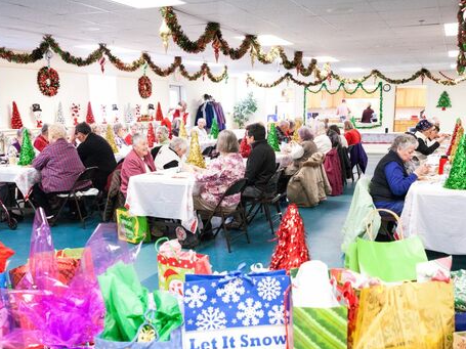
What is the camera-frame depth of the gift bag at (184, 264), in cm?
196.1
